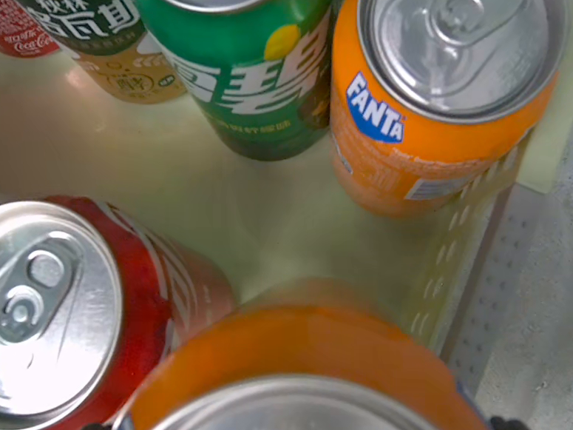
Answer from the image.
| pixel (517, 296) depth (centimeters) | 22.9 |
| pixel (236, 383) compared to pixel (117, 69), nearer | pixel (236, 383) |
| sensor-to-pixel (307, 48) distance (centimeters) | 16.6 |
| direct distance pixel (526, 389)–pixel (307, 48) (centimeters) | 16.9 |
